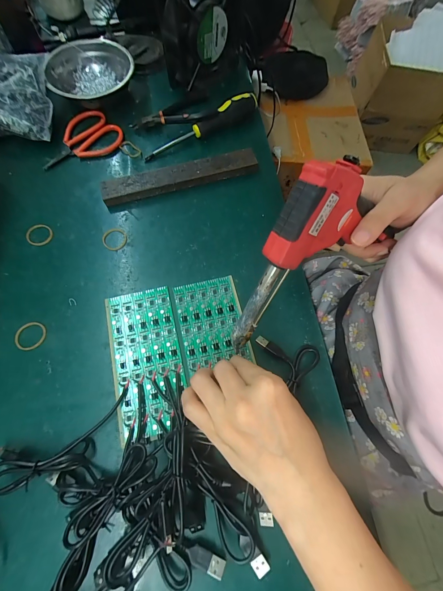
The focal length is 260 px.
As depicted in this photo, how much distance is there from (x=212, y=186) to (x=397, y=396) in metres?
0.320

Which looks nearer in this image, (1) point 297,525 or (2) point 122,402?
(1) point 297,525

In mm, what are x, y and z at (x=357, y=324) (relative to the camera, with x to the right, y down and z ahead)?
(170, 37, 319)

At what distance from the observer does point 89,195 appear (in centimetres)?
34.2

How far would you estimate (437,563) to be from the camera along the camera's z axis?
83.6cm

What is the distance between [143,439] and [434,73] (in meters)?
1.702

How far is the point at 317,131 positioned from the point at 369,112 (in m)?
0.642

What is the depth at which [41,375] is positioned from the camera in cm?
26.3

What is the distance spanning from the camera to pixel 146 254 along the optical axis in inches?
12.43

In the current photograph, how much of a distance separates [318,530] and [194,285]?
0.233 metres

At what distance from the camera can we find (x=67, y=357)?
27.1 cm

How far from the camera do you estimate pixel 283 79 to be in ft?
2.639

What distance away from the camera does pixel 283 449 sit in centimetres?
17.6

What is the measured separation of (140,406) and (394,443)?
0.895 ft

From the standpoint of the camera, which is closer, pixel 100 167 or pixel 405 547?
pixel 100 167

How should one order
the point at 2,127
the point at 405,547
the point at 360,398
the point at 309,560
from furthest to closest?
the point at 405,547 → the point at 2,127 → the point at 360,398 → the point at 309,560

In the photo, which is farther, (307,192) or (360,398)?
(360,398)

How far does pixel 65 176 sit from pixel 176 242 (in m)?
0.186

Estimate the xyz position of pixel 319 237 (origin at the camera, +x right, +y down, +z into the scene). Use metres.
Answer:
(0.082, -0.048, 0.212)

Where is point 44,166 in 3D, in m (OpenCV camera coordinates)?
(-0.243, -0.177, 0.351)

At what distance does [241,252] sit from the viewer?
0.319m

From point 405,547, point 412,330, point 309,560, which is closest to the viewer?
point 309,560

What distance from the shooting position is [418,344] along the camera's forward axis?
19.7cm
